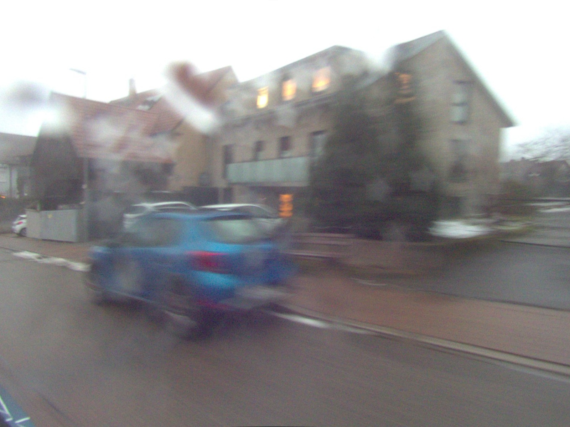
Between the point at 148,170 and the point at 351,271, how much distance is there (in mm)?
15845

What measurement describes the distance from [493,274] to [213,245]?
5.31 metres

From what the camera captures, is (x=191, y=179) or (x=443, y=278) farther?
(x=191, y=179)

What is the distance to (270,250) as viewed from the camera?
15.6ft

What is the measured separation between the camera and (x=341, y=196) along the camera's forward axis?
8588 mm

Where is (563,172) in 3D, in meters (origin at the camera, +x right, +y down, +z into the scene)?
(13.07, -1.89, 17.05)

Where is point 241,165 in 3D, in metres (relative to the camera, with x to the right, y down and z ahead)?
(-2.27, -2.45, 18.55)

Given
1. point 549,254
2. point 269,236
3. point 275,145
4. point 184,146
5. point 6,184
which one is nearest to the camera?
point 269,236

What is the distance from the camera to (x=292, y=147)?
18.0 m

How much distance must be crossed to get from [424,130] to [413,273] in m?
2.92

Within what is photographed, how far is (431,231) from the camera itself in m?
7.42

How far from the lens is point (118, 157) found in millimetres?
19063

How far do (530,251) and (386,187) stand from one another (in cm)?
360

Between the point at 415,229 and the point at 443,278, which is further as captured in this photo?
the point at 415,229

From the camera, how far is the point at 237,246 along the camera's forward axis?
436 centimetres

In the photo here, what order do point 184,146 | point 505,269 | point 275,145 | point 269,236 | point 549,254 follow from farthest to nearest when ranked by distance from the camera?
point 184,146, point 275,145, point 549,254, point 505,269, point 269,236

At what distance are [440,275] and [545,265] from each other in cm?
186

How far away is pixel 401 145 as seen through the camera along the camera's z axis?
24.6 feet

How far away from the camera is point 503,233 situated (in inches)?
341

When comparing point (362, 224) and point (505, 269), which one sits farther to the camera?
point (362, 224)

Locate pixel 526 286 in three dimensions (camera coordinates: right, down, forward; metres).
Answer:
(3.95, 1.15, 5.92)

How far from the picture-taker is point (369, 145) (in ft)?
26.5

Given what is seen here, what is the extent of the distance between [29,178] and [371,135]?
34585 mm
